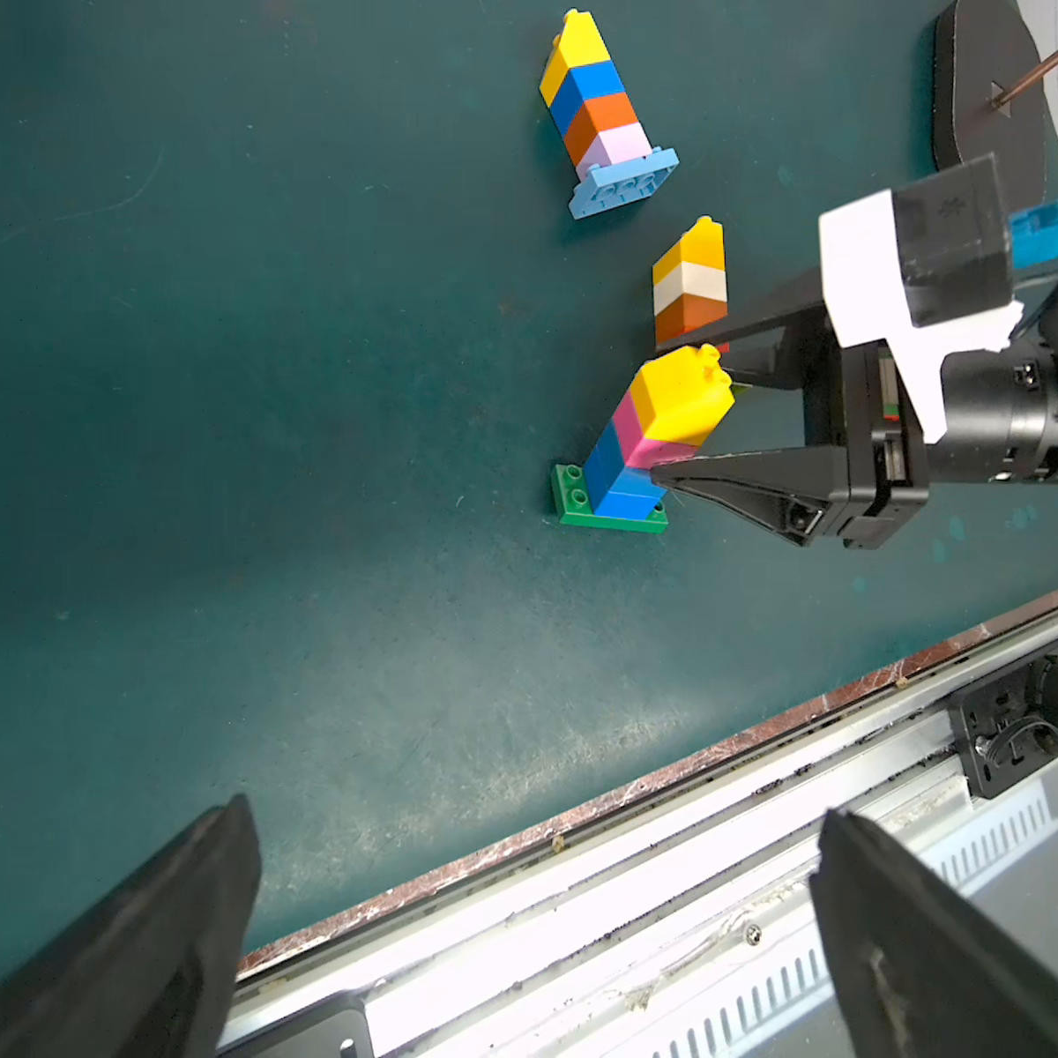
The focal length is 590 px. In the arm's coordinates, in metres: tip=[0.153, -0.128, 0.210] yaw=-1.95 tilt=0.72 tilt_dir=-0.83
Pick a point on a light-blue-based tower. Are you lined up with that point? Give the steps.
Light-blue-based tower: at (602, 111)
Going straight down, the gripper lands at: (385, 699)
Offset right in the picture ≈ 0.101 m
Offset up in the picture ≈ 0.297 m
Picture right, in the arm's axes = (cos(yaw), sin(yaw)) = (cos(-1.95), sin(-1.95)) = (-0.370, -0.929)
Picture up, in the arm's axes = (-sin(yaw), cos(yaw)) = (0.929, -0.370)
Move = offset right × picture right + offset up × picture up = 0.101 × (-0.370, -0.929) + 0.297 × (0.929, -0.370) = (0.239, -0.204) m
Goal = tip + move = (0.153, -0.128) + (0.239, -0.204) = (0.392, -0.332) m
Length of the move = √(0.239² + (-0.204)²) = 0.314 m
Lined up (within 0.02 m)? 0.314 ≥ 0.02, so no
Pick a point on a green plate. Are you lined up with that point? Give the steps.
Green plate: at (569, 499)
Going straight down, the gripper lands at: (385, 699)
Offset right in the picture ≈ 0.089 m
Offset up in the picture ≈ 0.093 m
Picture right, in the arm's axes = (cos(yaw), sin(yaw)) = (cos(-1.95), sin(-1.95)) = (-0.370, -0.929)
Picture up, in the arm's axes = (-sin(yaw), cos(yaw)) = (0.929, -0.370)
Move = offset right × picture right + offset up × picture up = 0.089 × (-0.370, -0.929) + 0.093 × (0.929, -0.370) = (0.053, -0.117) m
Goal = tip + move = (0.153, -0.128) + (0.053, -0.117) = (0.206, -0.245) m
Length of the move = √(0.053² + (-0.117)²) = 0.128 m
Lined up (within 0.02 m)? 0.128 ≥ 0.02, so no
